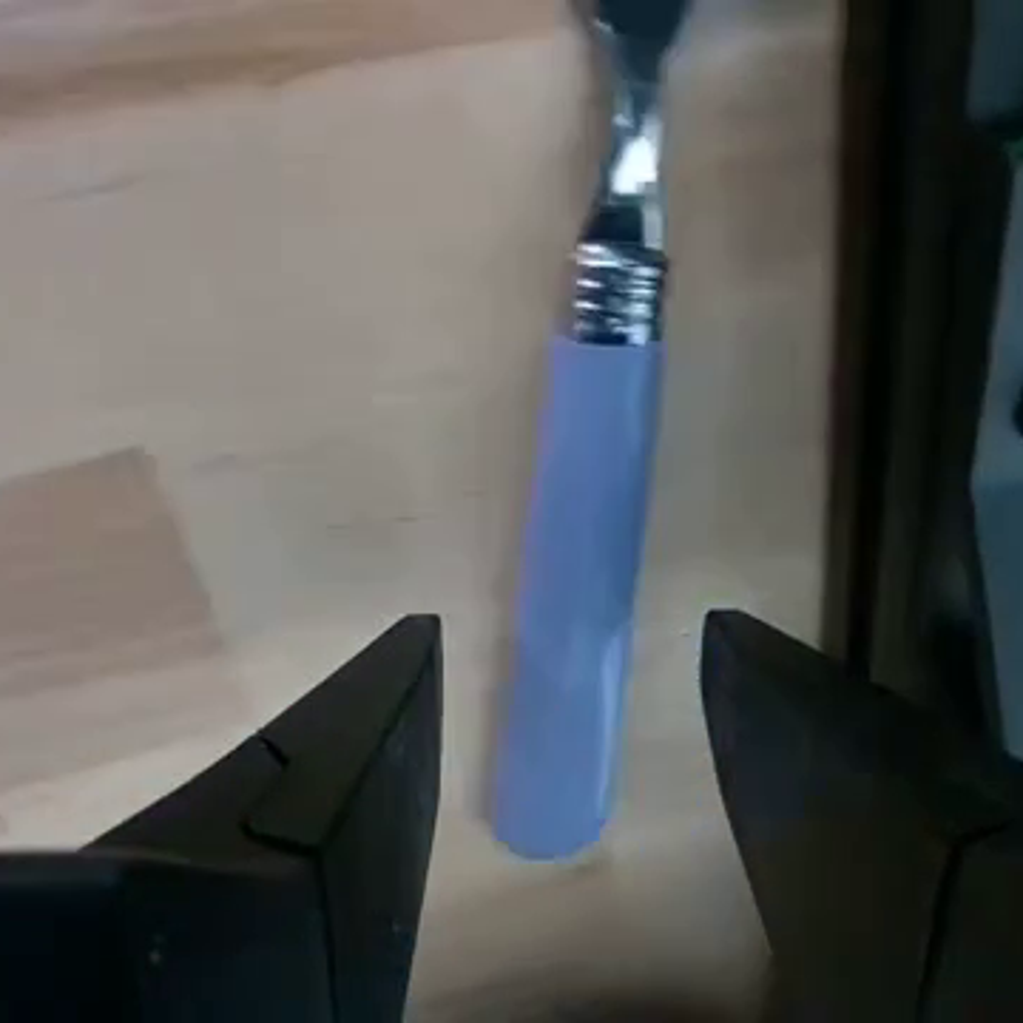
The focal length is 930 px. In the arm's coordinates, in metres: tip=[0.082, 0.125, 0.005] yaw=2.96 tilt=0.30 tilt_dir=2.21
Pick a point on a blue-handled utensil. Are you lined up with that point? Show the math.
Blue-handled utensil: at (601, 416)
Where the gripper would land: (566, 600)
Gap right in the picture ≈ 0.004 m
Gap up in the picture ≈ 0.026 m
Picture right, in the arm's axes = (cos(yaw), sin(yaw)) = (cos(2.96), sin(2.96)) = (-0.984, 0.181)
Picture up, in the arm's axes = (-sin(yaw), cos(yaw)) = (-0.181, -0.984)
Move = gap right × picture right + gap up × picture up = 0.004 × (-0.984, 0.181) + 0.026 × (-0.181, -0.984) = (-0.009, -0.025) m
Goal = tip + move = (0.082, 0.125) + (-0.009, -0.025) = (0.073, 0.100) m
Length of the move = √((-0.009)² + (-0.025)²) = 0.027 m
Lined up (within 0.02 m)? 0.027 ≥ 0.02, so no
